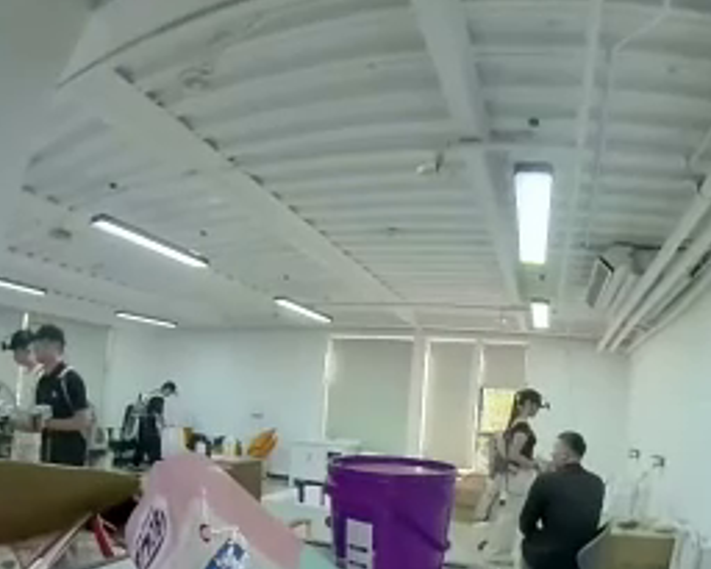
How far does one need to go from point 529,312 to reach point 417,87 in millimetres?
2742

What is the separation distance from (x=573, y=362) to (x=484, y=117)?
2775 millimetres

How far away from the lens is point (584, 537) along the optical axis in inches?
65.48

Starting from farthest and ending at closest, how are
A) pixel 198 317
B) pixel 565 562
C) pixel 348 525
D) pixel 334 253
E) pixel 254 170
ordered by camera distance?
pixel 198 317 → pixel 334 253 → pixel 254 170 → pixel 565 562 → pixel 348 525

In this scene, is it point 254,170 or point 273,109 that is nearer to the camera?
point 273,109

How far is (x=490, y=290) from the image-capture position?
165.17 inches

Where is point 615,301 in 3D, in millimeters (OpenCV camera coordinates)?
(2282, 37, 3338)

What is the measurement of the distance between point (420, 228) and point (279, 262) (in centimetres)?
154.4

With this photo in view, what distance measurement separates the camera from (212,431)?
4.56 m

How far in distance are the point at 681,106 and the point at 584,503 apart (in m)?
2.06

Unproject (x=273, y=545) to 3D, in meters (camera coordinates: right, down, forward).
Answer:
(-0.079, 0.203, 0.308)

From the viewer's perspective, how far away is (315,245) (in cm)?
388.8

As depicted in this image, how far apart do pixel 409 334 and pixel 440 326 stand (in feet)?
1.09

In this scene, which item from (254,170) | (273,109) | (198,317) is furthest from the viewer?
(198,317)

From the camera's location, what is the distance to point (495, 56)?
5.704 feet

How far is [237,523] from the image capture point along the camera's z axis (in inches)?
12.34

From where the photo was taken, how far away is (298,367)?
4528 mm

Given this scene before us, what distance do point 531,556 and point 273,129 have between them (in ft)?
9.18

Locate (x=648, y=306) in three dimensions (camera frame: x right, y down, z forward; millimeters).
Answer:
(2379, 54, 2964)

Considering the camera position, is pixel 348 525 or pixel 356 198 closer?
pixel 348 525

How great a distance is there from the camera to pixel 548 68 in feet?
5.60

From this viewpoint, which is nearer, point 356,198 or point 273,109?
point 273,109

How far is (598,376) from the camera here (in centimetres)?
361.1
